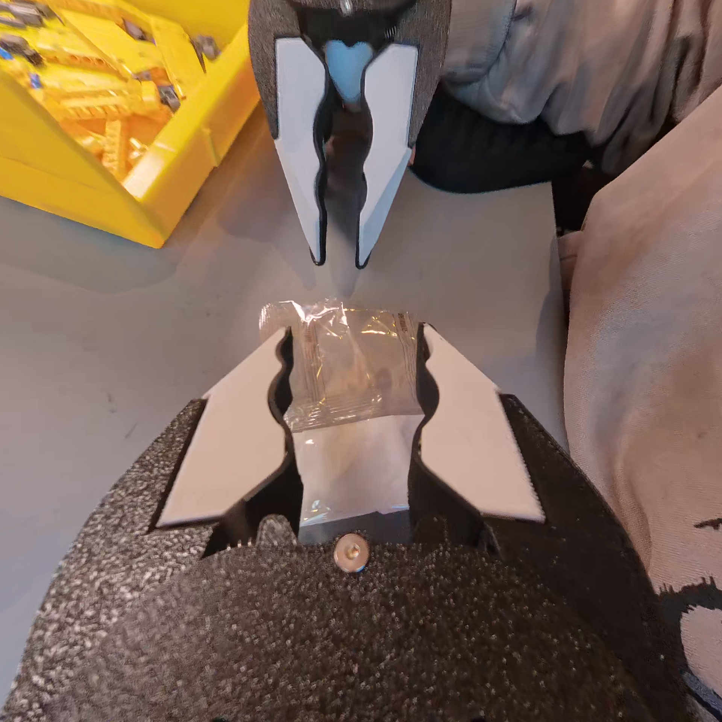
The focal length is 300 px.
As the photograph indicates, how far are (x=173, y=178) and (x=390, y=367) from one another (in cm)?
15.7

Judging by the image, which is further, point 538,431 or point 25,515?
point 25,515

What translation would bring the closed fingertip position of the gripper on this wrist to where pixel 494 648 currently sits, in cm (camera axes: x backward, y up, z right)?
(11.1, -5.4, 1.9)

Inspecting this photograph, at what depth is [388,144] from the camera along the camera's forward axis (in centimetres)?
15.4

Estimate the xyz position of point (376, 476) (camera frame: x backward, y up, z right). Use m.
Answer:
(-0.169, -0.064, 0.009)

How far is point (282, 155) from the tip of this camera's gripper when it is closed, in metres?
0.102

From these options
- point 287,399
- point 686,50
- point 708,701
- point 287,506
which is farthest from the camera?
point 686,50

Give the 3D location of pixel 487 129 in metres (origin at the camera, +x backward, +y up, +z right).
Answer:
(-0.248, 0.189, 0.103)

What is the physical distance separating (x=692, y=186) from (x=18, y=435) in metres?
0.367

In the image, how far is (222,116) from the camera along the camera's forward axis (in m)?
0.179

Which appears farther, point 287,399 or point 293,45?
point 293,45

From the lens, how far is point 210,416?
0.085m

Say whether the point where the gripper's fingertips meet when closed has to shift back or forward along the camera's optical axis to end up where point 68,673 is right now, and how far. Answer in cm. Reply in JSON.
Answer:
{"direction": "back", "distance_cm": 11.0}

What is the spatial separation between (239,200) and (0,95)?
0.398 ft

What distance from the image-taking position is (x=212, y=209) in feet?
0.682

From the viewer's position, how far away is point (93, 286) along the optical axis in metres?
0.179

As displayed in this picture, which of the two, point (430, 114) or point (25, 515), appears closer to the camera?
point (25, 515)

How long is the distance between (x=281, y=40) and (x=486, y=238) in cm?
17.6

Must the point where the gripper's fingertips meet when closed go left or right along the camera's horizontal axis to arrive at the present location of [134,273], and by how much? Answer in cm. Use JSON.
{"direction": "left", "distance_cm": 13.9}

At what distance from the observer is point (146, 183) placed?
0.147 m

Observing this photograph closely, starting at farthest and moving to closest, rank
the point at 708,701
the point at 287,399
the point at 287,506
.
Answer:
1. the point at 708,701
2. the point at 287,399
3. the point at 287,506

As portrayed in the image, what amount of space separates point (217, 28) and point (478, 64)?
0.656ft

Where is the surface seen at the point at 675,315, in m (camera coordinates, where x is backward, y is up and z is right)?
(-0.157, 0.024, 0.164)

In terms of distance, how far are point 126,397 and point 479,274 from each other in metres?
0.241

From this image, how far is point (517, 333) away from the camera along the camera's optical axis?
0.218m

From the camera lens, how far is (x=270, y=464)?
71 mm

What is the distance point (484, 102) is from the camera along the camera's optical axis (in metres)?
0.236
